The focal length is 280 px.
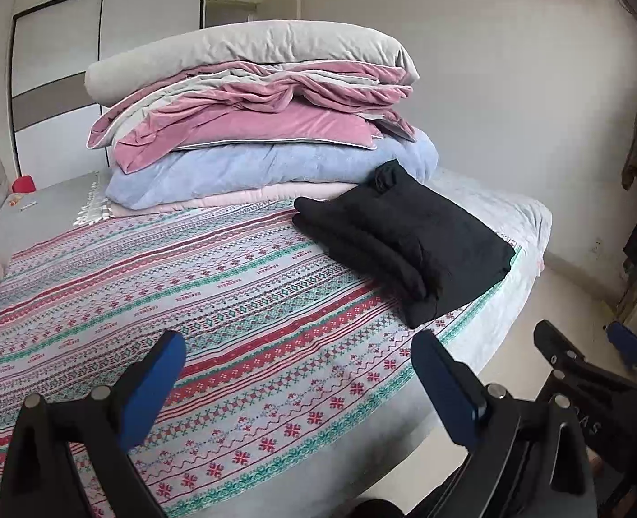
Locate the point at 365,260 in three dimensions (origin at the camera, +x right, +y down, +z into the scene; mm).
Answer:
(72, 2, 425)

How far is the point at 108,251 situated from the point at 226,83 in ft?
1.519

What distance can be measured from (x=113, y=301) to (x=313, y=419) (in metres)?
0.363

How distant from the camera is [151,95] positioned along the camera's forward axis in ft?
1.656

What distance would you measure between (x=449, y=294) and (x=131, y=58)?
826 mm

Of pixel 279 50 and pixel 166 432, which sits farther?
pixel 279 50

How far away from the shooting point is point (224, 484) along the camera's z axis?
175 millimetres

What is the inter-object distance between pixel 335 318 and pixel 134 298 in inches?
12.68

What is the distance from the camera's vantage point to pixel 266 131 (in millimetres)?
603

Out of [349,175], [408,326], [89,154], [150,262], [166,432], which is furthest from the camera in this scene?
[89,154]

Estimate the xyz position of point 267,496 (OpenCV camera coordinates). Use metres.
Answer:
(-0.040, 0.207, 0.174)

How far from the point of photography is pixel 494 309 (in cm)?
42.7

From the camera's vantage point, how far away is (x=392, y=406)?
10.46 inches

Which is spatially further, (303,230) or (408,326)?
(303,230)

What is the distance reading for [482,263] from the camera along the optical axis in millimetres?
400

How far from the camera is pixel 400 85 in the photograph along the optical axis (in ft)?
2.216

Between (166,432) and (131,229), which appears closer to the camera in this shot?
(166,432)

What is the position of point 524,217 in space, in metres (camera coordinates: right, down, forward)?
(0.735, -0.145, 0.783)

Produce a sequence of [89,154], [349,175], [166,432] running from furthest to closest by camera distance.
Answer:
[89,154]
[349,175]
[166,432]

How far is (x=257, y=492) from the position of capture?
0.174 meters

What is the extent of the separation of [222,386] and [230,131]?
552 millimetres

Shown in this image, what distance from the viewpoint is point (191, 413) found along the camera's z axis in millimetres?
234

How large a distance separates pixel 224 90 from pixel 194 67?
4.49 inches
